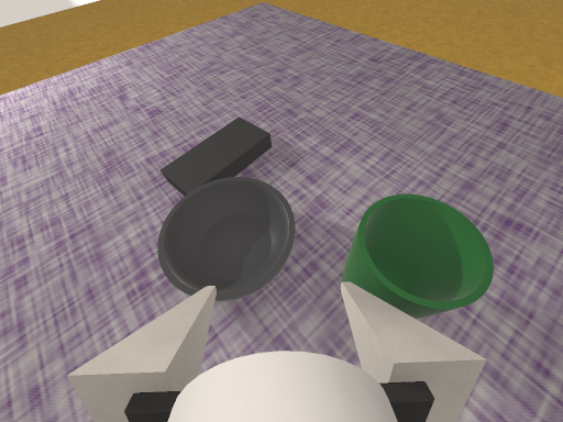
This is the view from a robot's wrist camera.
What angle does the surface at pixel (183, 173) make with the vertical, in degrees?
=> 90
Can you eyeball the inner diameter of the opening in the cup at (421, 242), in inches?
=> 2.2
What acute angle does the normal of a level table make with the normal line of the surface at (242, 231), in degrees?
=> 0
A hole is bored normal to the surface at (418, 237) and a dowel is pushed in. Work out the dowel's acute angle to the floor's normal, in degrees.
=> 87
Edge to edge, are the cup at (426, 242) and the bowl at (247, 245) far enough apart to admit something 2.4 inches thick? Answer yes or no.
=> No.
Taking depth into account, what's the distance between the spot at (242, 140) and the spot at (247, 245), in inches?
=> 5.0
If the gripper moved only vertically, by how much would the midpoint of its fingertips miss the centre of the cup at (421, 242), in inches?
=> 2.9
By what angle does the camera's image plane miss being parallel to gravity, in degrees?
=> 57
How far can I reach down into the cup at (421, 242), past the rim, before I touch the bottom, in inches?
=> 3.2
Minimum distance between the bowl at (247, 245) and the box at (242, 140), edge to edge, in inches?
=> 0.4
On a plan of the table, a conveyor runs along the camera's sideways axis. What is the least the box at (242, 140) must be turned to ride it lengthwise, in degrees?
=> 49
